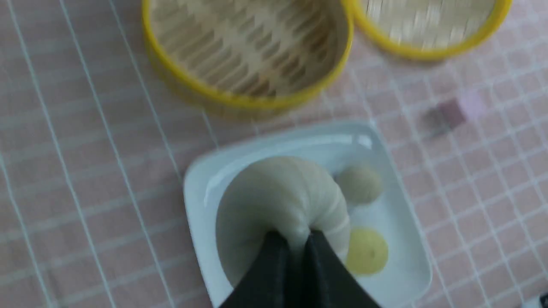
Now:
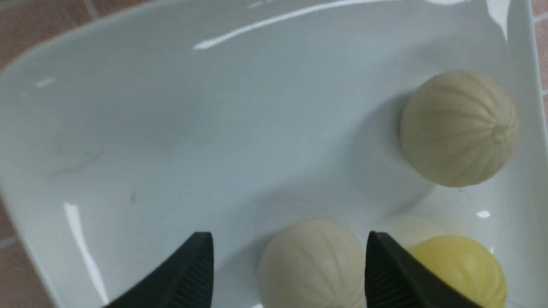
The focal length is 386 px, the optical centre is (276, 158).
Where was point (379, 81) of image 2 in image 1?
[326, 150]
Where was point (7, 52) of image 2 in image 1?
[178, 137]
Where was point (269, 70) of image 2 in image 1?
[278, 145]
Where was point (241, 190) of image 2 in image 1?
hidden
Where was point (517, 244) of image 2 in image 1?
[401, 232]
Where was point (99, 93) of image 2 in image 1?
[213, 153]
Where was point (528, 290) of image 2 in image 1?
[410, 257]
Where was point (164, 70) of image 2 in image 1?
[237, 145]
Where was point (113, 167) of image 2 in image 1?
[215, 183]
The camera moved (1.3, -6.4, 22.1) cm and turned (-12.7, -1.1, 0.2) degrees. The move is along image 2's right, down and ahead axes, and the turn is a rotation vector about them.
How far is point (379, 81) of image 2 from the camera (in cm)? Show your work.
Same point in image 1: (326, 150)
Lens distortion: small
With the camera's turn undone = (326, 150) rotated by (12.7, 1.1, -0.2) degrees = (335, 62)
Parallax in x = 335 − 379 = -44 px
Pixels from centre = 335 − 276 = 59 px
Depth = (focal length × move right − pixels from centre × move ahead) ÷ parallax = (386 × 1.3 − 59 × 22.1) ÷ (-44) = (501.8 − 1303.9) ÷ (-44) = -802.1 ÷ (-44) = 18.2 cm
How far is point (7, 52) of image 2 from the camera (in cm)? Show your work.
Same point in image 1: (178, 137)
Lens distortion: small
With the camera's turn undone = (178, 137) rotated by (12.7, 1.1, -0.2) degrees = (182, 49)
Parallax in x = 182 − 7 = 175 px
Pixels from centre = 182 − 276 = -94 px
Depth = (focal length × move right − pixels from centre × move ahead) ÷ parallax = (386 × 1.3 − (-94) × 22.1) ÷ 175 = (501.8 − (-2077.4)) ÷ 175 = 2579.2 ÷ 175 = 14.7 cm
